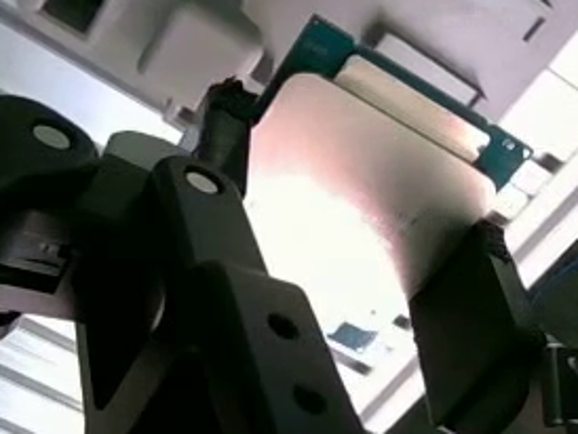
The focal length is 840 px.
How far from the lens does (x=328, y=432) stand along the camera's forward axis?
3.03 inches

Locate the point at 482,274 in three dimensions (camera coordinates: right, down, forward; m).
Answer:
(0.033, 0.010, 0.143)

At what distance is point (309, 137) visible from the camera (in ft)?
0.501

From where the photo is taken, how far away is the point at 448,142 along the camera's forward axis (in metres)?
0.161

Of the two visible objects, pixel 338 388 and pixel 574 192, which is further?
pixel 574 192

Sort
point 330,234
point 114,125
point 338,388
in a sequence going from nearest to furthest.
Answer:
point 338,388, point 330,234, point 114,125

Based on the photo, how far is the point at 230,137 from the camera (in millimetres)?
141

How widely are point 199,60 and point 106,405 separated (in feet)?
0.496

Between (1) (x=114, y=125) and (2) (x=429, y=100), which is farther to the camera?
(1) (x=114, y=125)

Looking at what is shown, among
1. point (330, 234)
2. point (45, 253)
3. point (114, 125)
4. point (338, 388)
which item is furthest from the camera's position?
point (114, 125)

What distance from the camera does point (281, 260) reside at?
0.153 metres

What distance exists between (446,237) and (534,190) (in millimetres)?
288

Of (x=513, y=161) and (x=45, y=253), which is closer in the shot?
(x=45, y=253)

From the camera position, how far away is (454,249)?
155 mm

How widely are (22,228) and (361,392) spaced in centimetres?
40.2

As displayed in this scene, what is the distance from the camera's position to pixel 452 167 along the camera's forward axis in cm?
15.5

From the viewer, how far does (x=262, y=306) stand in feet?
0.292

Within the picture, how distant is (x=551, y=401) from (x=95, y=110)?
12.64 inches

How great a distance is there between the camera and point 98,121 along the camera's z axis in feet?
1.312

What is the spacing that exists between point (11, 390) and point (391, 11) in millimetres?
301

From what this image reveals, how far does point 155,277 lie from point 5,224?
1.9 cm

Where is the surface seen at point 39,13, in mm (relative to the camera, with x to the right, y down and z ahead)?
(-99, -81, 333)

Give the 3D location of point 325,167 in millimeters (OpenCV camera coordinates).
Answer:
(7, -9, 153)
